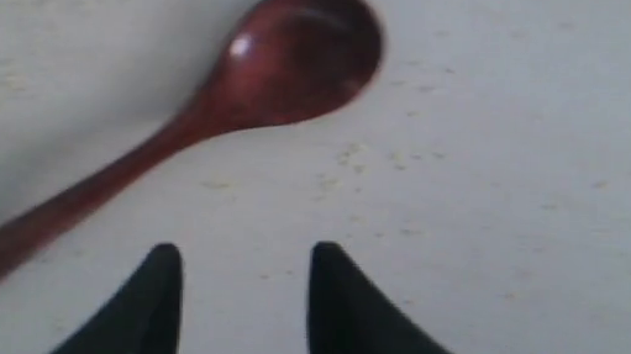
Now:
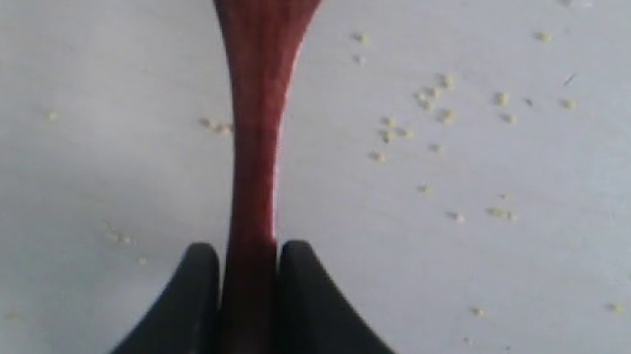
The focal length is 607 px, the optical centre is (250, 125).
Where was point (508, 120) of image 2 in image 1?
[402, 170]
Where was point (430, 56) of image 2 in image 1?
[344, 132]
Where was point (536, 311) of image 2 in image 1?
[442, 301]
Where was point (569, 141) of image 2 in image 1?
[448, 181]
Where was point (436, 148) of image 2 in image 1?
[356, 191]
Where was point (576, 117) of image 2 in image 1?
[449, 165]
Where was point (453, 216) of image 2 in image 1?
[374, 236]
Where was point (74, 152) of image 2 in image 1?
[123, 208]
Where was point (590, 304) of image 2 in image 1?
[482, 294]
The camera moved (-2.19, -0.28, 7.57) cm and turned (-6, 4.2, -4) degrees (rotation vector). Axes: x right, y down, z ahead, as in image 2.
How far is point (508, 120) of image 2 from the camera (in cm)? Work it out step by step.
Match in image 1: (402, 170)
Lens distortion: small
Corrected for the turn = (402, 170) rotated by (6, -4.2, 4) degrees = (354, 115)
Shift in x = 354 - 508 = -154 px
Pixels from centre = 354 - 250 = 104 px
Depth = (focal length * move right - pixels from centre * move ahead) / shift = (607 * (-2.19) - 104 * 7.57) / (-154) = (-1329.33 - 787.28) / (-154) = -2116.61 / (-154) = 13.7 cm
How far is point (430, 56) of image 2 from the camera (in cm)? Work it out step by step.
Match in image 1: (344, 132)
Lens distortion: small
Corrected for the turn = (344, 132) rotated by (6, -4.2, 4) degrees = (301, 73)
Shift in x = 301 - 430 = -129 px
Pixels from centre = 301 - 250 = 51 px
Depth = (focal length * move right - pixels from centre * move ahead) / shift = (607 * (-2.19) - 51 * 7.57) / (-129) = (-1329.33 - 386.07) / (-129) = -1715.4 / (-129) = 13.3 cm
